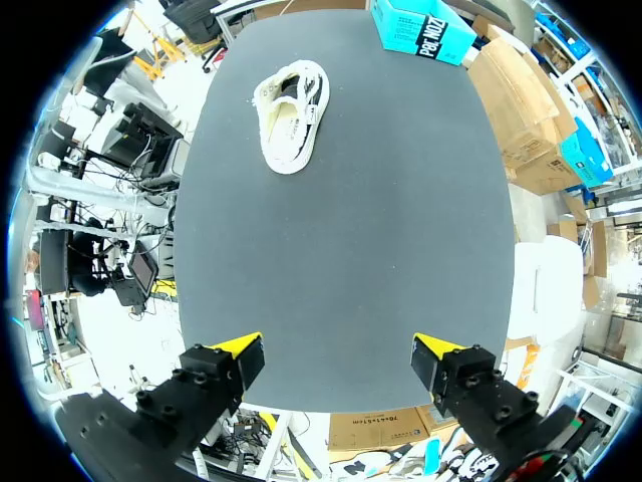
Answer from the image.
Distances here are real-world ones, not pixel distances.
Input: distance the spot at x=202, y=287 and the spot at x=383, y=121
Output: 0.460 metres
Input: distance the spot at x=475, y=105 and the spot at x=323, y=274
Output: 0.537 metres
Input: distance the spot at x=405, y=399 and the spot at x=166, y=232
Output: 1.207 metres
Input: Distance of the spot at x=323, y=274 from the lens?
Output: 0.328 metres
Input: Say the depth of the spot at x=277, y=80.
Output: 0.248 metres
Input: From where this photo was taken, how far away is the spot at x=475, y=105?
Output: 0.327 metres
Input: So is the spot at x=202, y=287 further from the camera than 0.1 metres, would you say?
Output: yep
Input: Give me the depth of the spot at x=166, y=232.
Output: 0.837 metres
